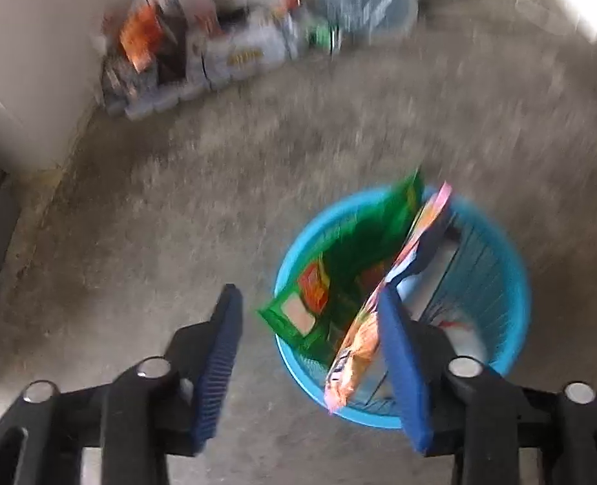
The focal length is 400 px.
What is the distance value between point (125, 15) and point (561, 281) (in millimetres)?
1386

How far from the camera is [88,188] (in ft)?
2.930

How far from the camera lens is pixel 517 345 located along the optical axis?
32.8 centimetres

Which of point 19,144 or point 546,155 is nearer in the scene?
point 546,155

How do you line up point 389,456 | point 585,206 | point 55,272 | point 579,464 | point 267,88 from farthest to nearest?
point 267,88
point 55,272
point 585,206
point 389,456
point 579,464

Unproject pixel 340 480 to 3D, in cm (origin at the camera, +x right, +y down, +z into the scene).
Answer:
(5.5, 34.0, 48.8)

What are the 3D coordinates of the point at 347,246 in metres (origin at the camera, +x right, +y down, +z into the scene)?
(0.048, 0.004, 0.383)

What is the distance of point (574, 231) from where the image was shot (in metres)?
0.559

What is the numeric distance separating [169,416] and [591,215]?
731mm

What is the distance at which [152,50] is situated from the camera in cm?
76.8

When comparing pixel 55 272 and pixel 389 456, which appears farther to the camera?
pixel 55 272

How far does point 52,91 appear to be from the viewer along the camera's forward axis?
34.65 inches

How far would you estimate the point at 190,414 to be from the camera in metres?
0.077

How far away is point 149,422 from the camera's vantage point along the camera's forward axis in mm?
70

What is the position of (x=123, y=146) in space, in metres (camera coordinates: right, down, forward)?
(-0.451, -0.235, 0.929)

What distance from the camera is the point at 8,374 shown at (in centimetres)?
69.4

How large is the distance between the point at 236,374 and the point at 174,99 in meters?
0.694

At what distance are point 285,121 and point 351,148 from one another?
0.171 meters

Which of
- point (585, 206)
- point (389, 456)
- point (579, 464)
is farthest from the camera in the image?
point (585, 206)

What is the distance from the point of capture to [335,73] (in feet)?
2.860

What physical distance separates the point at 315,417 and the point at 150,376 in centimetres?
51.7

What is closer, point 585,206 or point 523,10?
point 585,206

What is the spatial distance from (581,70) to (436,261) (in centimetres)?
77.7
